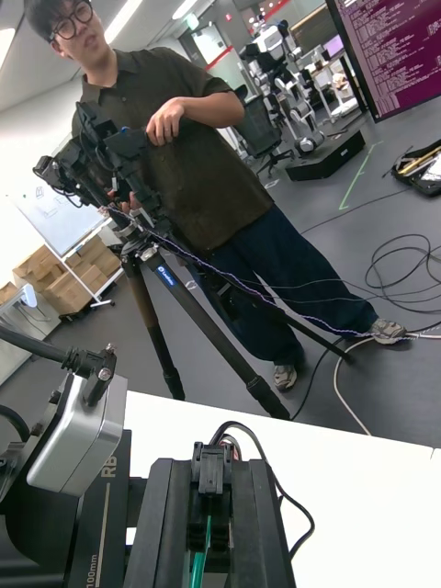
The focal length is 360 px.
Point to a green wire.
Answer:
(207, 542)

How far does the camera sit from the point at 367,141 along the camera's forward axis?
12.277 ft

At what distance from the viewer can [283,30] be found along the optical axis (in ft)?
10.848

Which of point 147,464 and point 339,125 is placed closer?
point 147,464

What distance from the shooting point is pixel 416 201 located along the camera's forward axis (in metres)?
2.293

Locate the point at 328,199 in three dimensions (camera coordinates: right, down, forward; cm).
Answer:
(97.7, -82.4, 311.3)

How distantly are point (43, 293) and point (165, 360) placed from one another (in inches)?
162.43

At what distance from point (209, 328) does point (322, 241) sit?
193.8 cm

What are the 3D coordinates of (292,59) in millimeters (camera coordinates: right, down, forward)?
(755, -2306, 3493)

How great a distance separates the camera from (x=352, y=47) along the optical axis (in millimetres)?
1339

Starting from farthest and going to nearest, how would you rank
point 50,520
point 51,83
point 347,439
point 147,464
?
point 51,83, point 147,464, point 347,439, point 50,520

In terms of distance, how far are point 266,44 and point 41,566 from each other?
157.82 inches

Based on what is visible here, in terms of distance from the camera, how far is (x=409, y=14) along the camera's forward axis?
1.182 metres

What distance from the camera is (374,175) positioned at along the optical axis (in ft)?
9.759

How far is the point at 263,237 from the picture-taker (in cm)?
123.3

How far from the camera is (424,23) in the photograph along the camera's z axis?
1.175 meters

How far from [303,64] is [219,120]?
3759 millimetres

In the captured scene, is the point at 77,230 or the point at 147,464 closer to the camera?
the point at 147,464

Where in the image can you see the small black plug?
(209,483)
